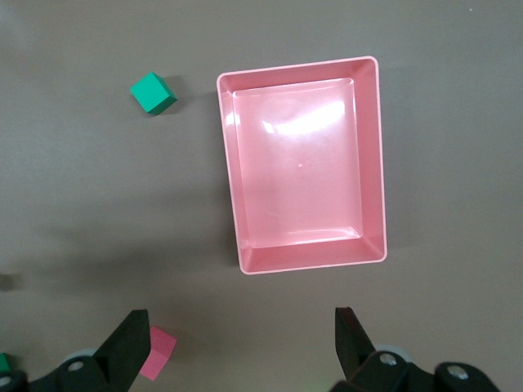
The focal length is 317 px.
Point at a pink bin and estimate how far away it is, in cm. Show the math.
Pixel: (372, 163)
Endpoints: (296, 66), (320, 267)
Apparent span = √((320 − 296)² + (267 − 66)²) = 202 px
Real span ≈ 32.4 cm
Distance = focal length × real span ÷ apparent span = 317 × 32.4 ÷ 202 = 50.8 cm
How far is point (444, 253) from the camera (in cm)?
61.0
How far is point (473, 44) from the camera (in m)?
0.545
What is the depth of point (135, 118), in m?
0.580
